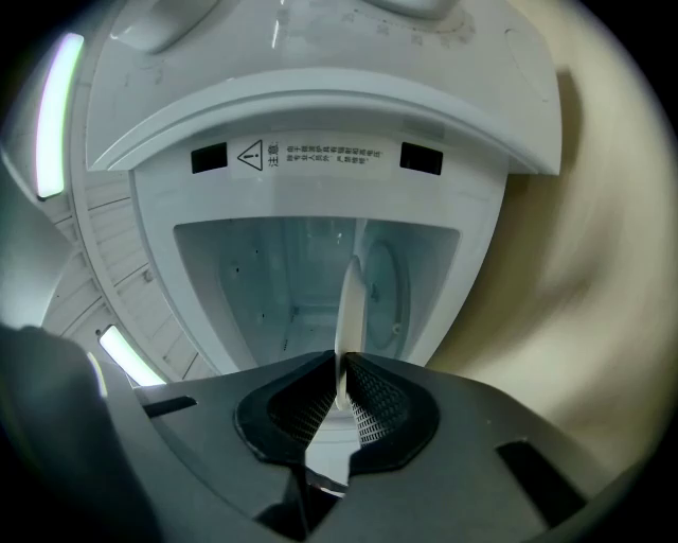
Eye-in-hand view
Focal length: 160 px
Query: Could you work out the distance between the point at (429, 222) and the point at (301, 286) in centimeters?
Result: 32 centimeters
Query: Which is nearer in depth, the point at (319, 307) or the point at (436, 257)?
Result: the point at (436, 257)
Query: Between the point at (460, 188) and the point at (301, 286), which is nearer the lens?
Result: the point at (460, 188)
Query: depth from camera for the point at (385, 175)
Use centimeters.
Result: 7 centimeters
